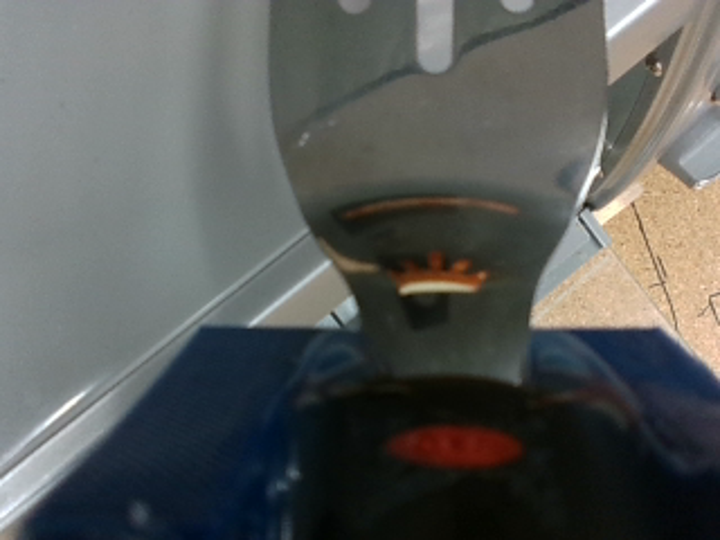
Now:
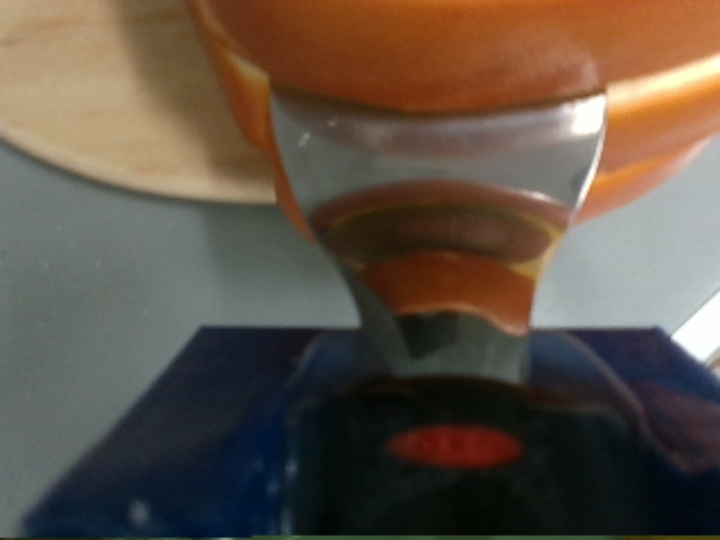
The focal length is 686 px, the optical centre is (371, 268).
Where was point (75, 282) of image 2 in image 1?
out of view
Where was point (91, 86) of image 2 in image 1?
out of view
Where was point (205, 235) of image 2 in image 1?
out of view
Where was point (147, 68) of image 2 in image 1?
out of view
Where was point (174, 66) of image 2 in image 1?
out of view
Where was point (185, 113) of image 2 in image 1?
out of view
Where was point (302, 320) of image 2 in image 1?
out of view
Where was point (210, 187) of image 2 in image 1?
out of view
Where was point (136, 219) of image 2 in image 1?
out of view
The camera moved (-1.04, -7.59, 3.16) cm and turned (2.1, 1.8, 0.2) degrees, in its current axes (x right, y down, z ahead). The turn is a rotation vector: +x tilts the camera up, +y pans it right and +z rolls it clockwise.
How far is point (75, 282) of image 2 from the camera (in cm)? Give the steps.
In image 1: out of view, so can't triangulate
Estimated depth ~ 14.0 cm
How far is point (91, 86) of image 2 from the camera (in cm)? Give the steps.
In image 1: out of view, so can't triangulate
Estimated depth ~ 13.2 cm
